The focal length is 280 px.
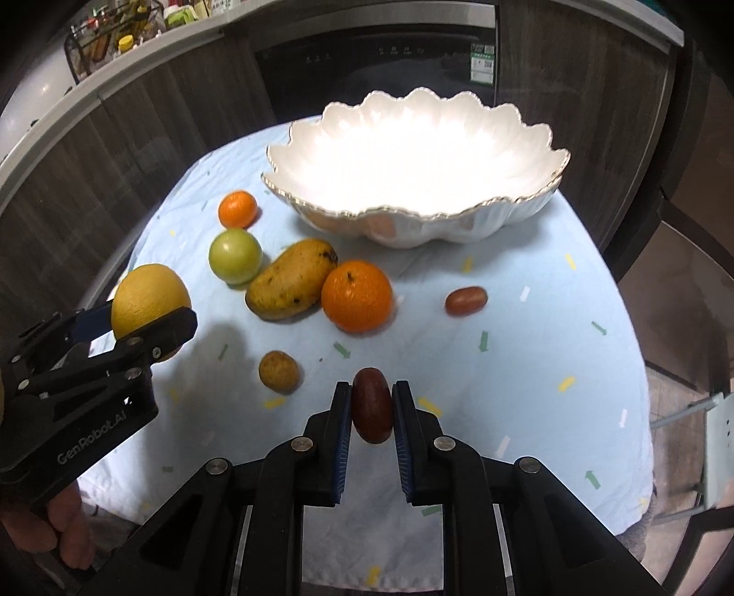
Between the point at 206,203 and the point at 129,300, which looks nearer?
the point at 129,300

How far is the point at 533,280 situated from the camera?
7.53 inches

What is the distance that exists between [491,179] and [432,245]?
115mm

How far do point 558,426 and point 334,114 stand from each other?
1.274ft

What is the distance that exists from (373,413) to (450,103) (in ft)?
1.203

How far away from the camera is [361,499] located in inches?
5.33

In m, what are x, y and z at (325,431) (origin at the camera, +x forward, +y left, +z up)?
(0.082, 0.014, -0.036)

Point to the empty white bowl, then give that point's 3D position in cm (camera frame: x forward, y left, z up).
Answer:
[542, 156], at (19.9, -16.1, 15.1)

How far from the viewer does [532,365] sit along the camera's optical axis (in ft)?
0.526

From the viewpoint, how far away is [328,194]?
0.860 feet

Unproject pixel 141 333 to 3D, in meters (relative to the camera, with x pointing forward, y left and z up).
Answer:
(0.096, 0.104, -0.008)

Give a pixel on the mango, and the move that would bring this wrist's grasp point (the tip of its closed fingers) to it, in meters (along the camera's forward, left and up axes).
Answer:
(294, 284), offset (0.056, 0.053, 0.058)

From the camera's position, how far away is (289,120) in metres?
0.633

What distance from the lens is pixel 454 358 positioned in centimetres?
17.3

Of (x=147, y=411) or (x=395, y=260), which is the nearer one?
(x=147, y=411)

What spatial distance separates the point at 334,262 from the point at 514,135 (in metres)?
0.246

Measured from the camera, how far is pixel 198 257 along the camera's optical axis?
0.264 metres

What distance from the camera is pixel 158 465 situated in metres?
0.152

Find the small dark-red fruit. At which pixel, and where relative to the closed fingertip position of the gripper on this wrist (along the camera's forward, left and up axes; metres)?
(372, 406), offset (-0.021, 0.001, 0.001)

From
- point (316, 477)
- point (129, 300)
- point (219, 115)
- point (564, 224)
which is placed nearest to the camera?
point (316, 477)
